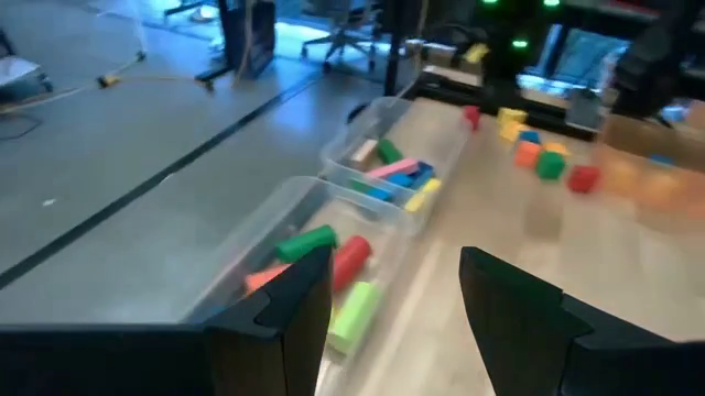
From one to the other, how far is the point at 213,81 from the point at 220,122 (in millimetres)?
625

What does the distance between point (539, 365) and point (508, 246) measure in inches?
15.31

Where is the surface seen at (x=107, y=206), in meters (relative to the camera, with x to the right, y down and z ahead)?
(-1.139, 0.020, 1.621)

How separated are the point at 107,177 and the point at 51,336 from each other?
211.6 centimetres

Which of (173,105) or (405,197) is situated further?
(173,105)

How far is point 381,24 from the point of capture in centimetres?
274.4

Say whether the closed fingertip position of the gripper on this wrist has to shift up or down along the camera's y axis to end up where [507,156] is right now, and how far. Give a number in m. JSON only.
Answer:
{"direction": "up", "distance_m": 0.092}

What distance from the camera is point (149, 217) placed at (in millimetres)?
1584

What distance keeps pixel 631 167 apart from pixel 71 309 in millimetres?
1638

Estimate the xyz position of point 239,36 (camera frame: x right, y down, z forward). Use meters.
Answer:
(-0.854, -1.219, 2.612)

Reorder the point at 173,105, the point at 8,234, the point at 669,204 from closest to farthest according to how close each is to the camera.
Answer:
the point at 669,204 → the point at 8,234 → the point at 173,105

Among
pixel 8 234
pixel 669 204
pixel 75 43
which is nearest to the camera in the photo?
pixel 669 204

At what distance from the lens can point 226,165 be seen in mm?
1894

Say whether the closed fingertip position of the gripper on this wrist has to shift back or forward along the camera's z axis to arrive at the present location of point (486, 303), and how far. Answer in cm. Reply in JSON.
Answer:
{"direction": "back", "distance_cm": 2.3}

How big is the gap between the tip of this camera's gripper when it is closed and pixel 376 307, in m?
0.239

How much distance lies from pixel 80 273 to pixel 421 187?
1.481 m

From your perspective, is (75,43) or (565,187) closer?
(565,187)

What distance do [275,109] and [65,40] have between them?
226.6 cm

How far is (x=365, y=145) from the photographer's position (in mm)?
525

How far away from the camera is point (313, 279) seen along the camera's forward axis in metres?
0.081

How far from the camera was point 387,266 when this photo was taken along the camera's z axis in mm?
393

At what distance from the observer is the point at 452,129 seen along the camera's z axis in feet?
2.048

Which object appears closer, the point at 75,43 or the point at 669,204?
the point at 669,204

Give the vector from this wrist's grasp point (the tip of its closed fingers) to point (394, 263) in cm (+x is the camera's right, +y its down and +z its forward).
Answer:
(3.4, 4.9, 28.7)

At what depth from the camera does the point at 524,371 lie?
0.071m

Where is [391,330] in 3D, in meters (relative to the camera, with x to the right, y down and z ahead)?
(0.034, 0.122, 0.337)

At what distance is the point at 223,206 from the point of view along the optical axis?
166.6 cm
